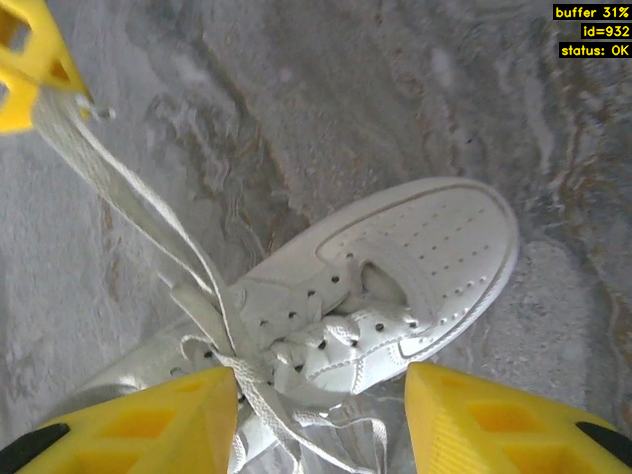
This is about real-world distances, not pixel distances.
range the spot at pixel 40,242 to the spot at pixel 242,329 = 23.8 centimeters
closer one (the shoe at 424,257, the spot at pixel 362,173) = the shoe at 424,257
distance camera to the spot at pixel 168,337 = 16.7 centimeters
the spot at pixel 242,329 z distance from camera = 14.5 centimeters
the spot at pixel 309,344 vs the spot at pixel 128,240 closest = the spot at pixel 309,344
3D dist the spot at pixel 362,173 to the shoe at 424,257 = 10.0 centimeters
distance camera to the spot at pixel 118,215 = 28.7 centimeters
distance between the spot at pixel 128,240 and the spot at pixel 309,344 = 18.6 centimeters
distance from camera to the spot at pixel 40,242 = 29.4 centimeters
